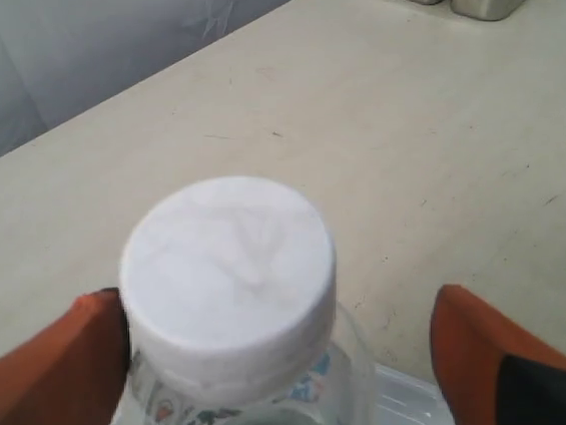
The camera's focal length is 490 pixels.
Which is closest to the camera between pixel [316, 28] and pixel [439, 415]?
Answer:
Pixel [439, 415].
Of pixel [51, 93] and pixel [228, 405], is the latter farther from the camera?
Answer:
No.
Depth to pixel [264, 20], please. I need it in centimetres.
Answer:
66.0 centimetres.
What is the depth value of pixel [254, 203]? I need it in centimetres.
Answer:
9.8 centimetres.
